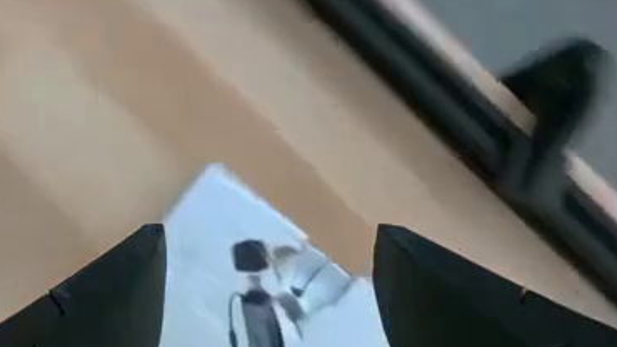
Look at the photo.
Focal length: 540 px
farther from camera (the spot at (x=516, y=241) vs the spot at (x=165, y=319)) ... The spot at (x=516, y=241)
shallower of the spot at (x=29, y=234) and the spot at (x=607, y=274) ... The spot at (x=29, y=234)
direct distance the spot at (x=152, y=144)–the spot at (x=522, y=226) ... 0.17 m
